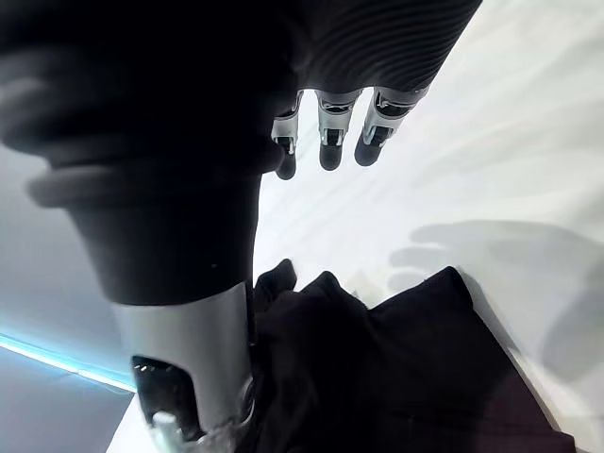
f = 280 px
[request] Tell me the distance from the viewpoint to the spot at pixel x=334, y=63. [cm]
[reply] Roughly 8.1 cm from the viewpoint.
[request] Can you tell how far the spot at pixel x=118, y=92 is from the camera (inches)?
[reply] About 1.7 in from the camera.
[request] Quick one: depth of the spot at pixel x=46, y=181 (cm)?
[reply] Estimated at 4.6 cm.
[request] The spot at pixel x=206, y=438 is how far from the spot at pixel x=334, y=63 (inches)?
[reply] Looks like 4.1 in.
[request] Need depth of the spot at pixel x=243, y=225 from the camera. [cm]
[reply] Looks like 6.1 cm.
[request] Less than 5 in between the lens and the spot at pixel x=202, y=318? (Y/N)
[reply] Y.
